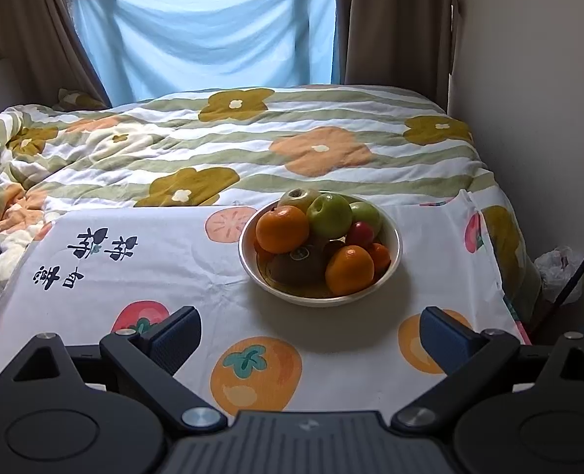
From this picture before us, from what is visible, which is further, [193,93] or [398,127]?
[193,93]

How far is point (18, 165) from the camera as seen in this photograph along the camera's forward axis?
101.4cm

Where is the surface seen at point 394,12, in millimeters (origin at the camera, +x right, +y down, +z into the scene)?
(421, -939, 1282)

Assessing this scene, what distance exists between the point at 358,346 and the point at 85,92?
6.237 ft

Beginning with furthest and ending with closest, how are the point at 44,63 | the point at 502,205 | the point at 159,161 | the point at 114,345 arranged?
the point at 44,63 → the point at 159,161 → the point at 502,205 → the point at 114,345

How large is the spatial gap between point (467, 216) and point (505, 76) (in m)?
0.838

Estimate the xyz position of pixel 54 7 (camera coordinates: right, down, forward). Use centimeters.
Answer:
(-115.4, -108.1, 121.3)

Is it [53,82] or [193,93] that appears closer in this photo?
[193,93]

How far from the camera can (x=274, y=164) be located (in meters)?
0.986

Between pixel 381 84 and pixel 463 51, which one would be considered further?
pixel 381 84

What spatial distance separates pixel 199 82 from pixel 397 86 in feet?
3.118

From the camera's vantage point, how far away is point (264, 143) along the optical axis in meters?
1.088

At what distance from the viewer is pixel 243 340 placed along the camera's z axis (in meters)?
0.384

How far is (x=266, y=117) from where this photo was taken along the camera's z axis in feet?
4.007

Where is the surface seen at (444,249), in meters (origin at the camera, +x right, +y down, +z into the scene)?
(0.206, 0.017, 0.468)

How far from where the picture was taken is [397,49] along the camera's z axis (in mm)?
1414

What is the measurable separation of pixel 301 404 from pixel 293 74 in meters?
1.639

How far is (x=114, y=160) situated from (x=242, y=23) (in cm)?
91.3

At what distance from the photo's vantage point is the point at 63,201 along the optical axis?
964mm

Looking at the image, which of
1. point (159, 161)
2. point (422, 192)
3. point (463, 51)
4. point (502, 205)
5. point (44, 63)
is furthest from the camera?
point (44, 63)

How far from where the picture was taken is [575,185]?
728 millimetres

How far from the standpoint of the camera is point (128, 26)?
1.449 meters

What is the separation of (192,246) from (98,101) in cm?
160.8
